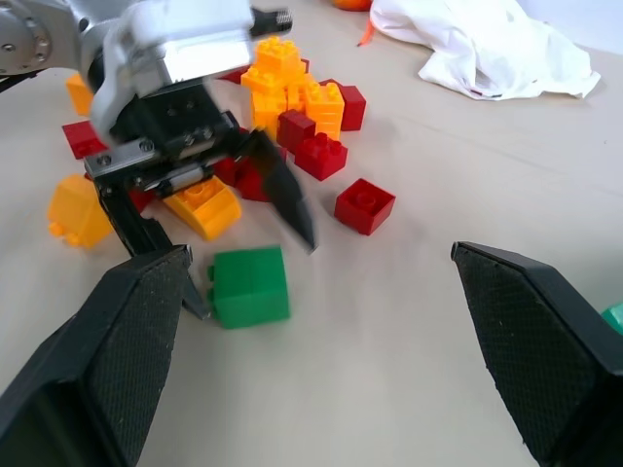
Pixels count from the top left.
<question>Which of the spot at column 240, row 288 and the spot at column 390, row 59 is at the greater distance from the camera?</question>
<answer>the spot at column 390, row 59</answer>
<question>Which of the spot at column 574, row 302 and the spot at column 341, row 183 is at the greater distance from the camera?</question>
<answer>the spot at column 341, row 183</answer>
<question>Which of the spot at column 489, row 233 and the spot at column 73, row 213 is at the greater distance from the camera?</question>
<answer>the spot at column 489, row 233</answer>
<question>Could you check if the spot at column 260, row 118 is closer to the camera than 0.43 m?</question>
<answer>yes</answer>
